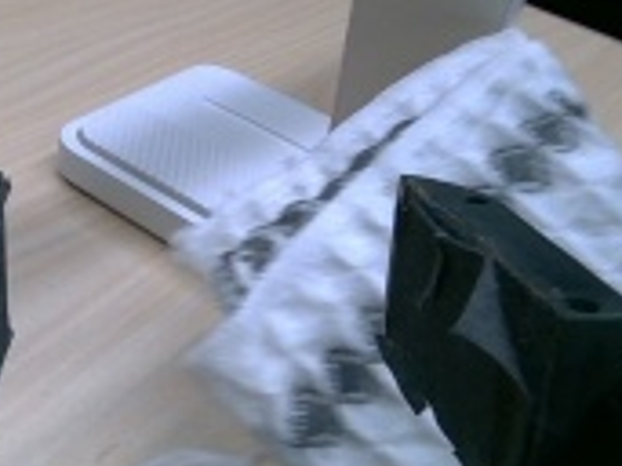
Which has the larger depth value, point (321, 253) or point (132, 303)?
Point (132, 303)
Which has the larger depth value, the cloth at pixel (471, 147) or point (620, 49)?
Point (620, 49)
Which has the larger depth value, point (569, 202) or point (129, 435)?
Point (129, 435)
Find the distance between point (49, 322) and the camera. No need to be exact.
10 inches
